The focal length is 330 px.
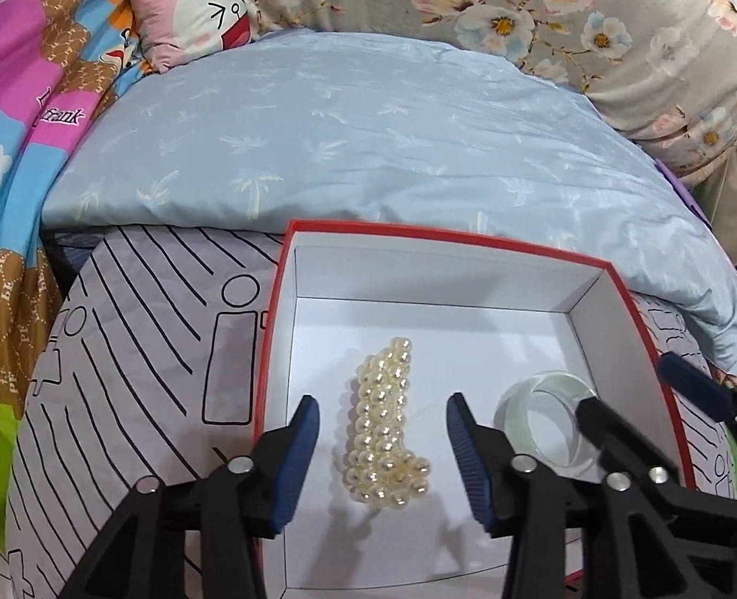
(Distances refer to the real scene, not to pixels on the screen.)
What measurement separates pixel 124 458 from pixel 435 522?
17.2cm

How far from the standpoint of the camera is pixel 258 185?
0.767 ft

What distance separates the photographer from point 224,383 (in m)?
0.171

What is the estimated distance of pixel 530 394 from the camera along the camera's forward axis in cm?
18.8

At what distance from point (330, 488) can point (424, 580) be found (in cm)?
7.0

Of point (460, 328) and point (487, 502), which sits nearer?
point (487, 502)

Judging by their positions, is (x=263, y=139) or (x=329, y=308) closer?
(x=329, y=308)

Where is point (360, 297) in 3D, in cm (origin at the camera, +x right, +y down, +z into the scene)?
(-0.5, -0.2, 21.6)

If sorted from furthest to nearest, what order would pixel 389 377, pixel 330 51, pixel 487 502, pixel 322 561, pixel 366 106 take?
1. pixel 330 51
2. pixel 366 106
3. pixel 389 377
4. pixel 322 561
5. pixel 487 502

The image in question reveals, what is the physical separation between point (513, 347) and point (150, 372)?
0.785ft

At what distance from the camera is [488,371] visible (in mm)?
201

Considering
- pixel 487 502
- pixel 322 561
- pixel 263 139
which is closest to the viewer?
pixel 487 502

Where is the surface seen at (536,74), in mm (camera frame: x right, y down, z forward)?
(494, -689, 731)

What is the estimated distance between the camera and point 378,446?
0.484ft

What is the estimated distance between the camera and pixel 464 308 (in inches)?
8.97

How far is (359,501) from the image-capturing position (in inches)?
5.61

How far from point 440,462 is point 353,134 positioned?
299 millimetres

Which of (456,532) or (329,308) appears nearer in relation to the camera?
(456,532)

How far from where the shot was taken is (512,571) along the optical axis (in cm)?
4.1

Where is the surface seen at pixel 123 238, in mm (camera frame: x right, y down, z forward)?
(-213, -55, 225)

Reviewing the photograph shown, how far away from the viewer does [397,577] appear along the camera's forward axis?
11.9 cm

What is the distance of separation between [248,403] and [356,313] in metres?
0.089

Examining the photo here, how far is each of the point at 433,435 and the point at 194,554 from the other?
0.146 metres
